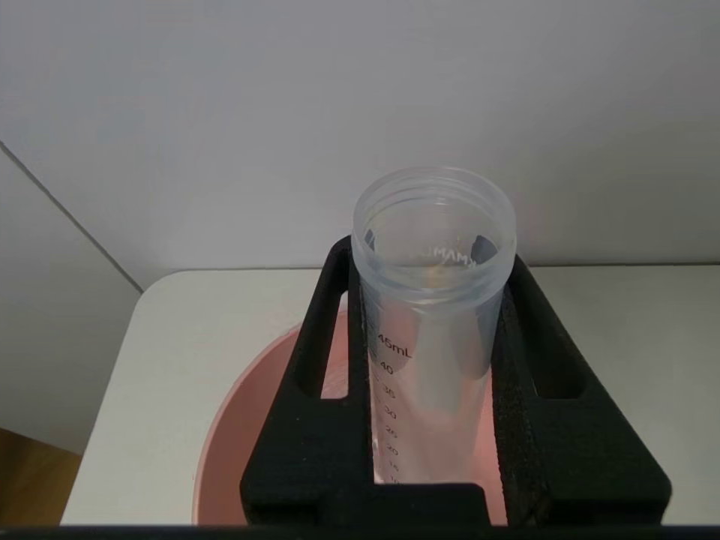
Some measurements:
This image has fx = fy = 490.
Input: Which one is closer up, point column 686, row 55 or point column 64, row 353?
Output: Point column 686, row 55.
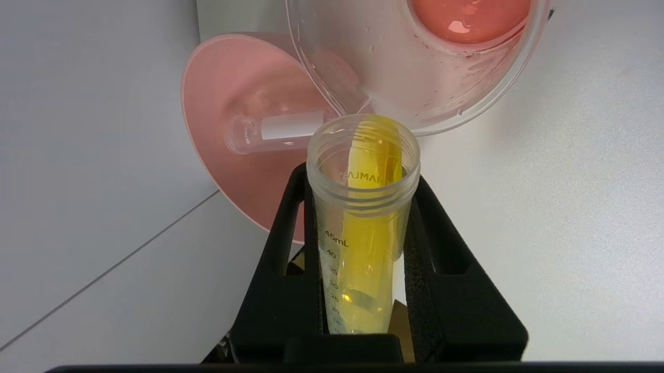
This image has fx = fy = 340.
Input: Which one is closer up, point column 639, row 277 or point column 341, row 111?
Output: Point column 341, row 111.
